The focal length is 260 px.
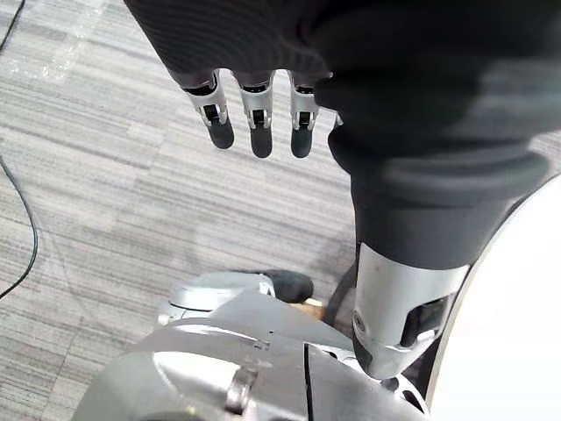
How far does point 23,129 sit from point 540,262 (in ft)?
2.898

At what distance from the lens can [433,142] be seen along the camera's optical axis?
0.048 meters

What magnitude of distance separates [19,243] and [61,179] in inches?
5.70

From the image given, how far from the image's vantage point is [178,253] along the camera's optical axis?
1.721 ft

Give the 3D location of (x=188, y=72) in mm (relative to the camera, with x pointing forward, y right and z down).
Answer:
(102, -38, -56)

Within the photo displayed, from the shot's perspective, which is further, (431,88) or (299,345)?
(299,345)

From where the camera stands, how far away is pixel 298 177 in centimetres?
58.4

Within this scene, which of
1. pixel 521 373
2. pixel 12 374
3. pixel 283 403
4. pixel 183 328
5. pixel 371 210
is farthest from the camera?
pixel 12 374

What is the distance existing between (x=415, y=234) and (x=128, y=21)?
85.9 cm

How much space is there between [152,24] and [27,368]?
663 mm

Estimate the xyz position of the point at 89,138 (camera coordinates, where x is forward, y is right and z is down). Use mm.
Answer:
(560, -419, -167)

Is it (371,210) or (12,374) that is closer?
(371,210)

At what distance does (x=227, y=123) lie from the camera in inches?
7.07

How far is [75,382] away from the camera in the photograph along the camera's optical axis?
0.464 m

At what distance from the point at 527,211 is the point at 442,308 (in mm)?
277

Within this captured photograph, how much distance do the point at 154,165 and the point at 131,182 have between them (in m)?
0.058

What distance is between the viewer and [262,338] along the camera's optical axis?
0.145 m

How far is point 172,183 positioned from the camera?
556mm

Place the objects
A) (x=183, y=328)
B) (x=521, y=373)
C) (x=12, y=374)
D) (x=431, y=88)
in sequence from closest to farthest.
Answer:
(x=431, y=88)
(x=183, y=328)
(x=521, y=373)
(x=12, y=374)

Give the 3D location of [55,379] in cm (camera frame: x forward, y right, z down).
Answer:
(46.3, -41.3, 28.8)

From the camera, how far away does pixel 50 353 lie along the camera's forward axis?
1.548 feet

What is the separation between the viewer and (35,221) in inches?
20.46

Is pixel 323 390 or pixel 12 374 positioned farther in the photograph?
pixel 12 374
